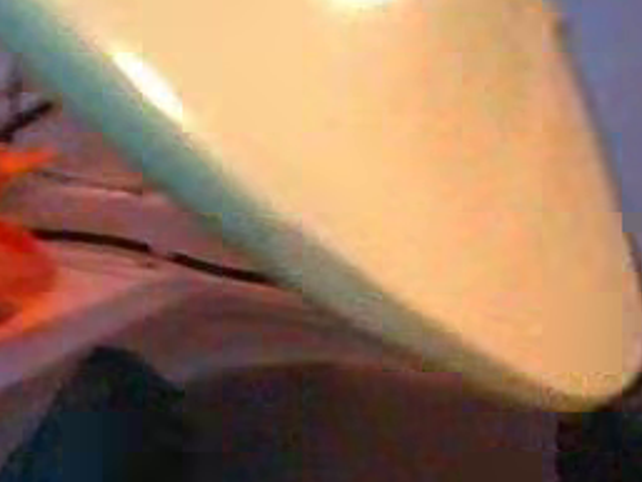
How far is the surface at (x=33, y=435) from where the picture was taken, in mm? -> 82 mm
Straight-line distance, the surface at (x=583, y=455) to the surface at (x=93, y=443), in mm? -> 45 mm
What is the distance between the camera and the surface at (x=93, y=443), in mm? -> 79 mm
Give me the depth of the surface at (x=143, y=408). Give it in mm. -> 87 mm
